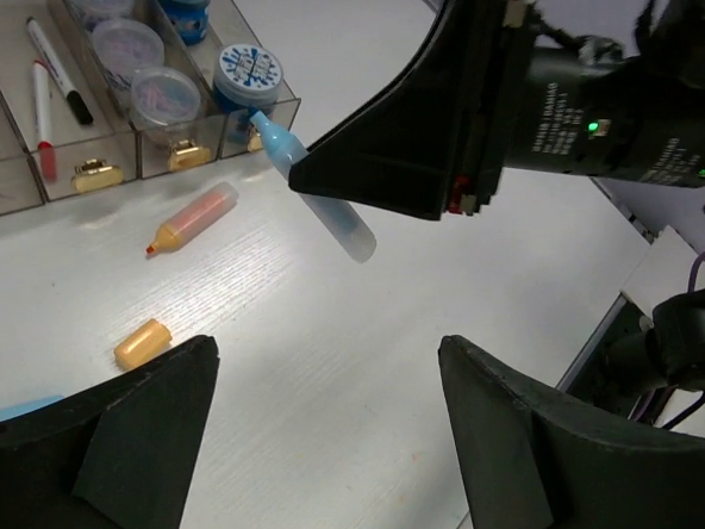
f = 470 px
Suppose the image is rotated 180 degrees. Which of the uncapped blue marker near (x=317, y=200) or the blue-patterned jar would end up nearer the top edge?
the uncapped blue marker
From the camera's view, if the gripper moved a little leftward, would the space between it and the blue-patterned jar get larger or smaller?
smaller
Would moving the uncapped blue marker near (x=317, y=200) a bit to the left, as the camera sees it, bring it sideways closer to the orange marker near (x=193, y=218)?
yes
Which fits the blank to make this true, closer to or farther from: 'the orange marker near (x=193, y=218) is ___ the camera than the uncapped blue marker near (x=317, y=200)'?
farther from
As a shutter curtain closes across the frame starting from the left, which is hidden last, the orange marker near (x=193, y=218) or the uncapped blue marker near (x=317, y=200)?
the uncapped blue marker
